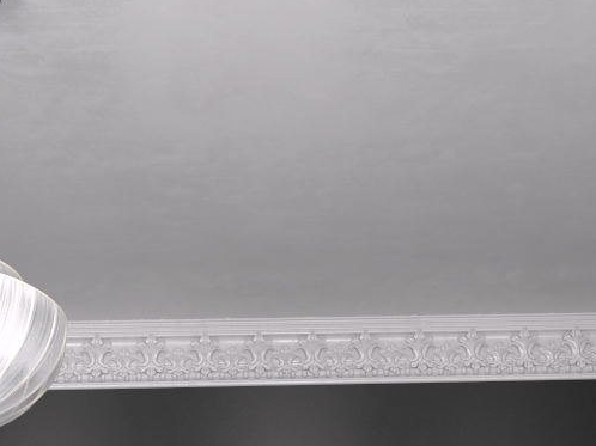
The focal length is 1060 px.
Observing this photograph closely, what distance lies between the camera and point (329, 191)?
511cm

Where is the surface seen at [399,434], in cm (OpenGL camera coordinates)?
(59, -124, -612)

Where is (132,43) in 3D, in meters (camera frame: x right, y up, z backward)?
(-0.63, 0.68, -4.13)

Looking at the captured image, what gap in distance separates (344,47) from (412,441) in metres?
2.77

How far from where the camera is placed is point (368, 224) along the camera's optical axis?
17.7ft

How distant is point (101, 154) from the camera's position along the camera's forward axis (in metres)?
4.77

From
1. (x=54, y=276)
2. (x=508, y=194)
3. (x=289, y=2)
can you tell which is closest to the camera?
(x=289, y=2)

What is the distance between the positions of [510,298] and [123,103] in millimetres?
2799

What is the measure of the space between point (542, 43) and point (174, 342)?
3.03m

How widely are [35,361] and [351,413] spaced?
11.3ft

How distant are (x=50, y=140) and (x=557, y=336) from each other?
3354 millimetres

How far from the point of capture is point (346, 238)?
5.51 m

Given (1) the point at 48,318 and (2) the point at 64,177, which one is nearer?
(1) the point at 48,318

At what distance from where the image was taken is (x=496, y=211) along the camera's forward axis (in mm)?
5327

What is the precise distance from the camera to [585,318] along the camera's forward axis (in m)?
6.43

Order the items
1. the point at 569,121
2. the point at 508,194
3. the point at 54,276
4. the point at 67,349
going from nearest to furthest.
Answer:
the point at 569,121 → the point at 508,194 → the point at 54,276 → the point at 67,349

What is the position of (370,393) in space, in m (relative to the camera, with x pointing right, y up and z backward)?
(0.43, -1.02, -6.24)

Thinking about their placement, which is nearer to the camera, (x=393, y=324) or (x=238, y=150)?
(x=238, y=150)

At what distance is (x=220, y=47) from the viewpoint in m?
4.16

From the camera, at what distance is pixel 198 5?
13.0 feet

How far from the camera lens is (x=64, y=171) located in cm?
487

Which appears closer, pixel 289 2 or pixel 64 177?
pixel 289 2

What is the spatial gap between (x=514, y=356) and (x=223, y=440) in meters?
1.81
